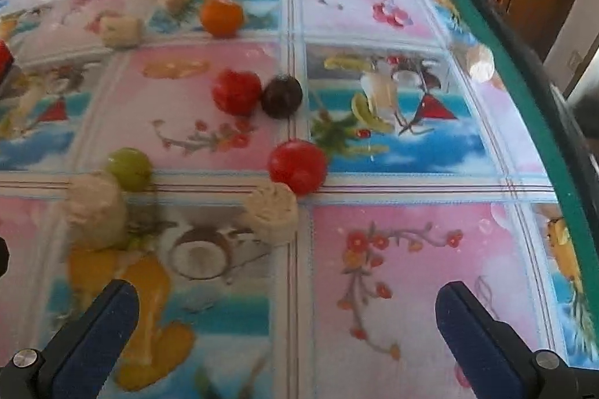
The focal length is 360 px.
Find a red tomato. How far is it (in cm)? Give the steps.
Pixel: (298, 162)
Edge pixels: (273, 150), (323, 180)
Span in the image = √((323 - 273)² + (180 - 150)²) = 58 px
True span ≈ 2.9 cm
Depth = focal length · true span / span in the image = 360 · 2.9 / 58 = 18.0 cm
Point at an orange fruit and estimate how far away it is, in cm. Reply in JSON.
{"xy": [221, 15], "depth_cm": 25.9}
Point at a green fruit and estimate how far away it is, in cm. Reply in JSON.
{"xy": [128, 165], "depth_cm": 18.4}
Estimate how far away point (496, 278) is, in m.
0.164
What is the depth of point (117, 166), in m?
0.183
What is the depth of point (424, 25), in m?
0.298
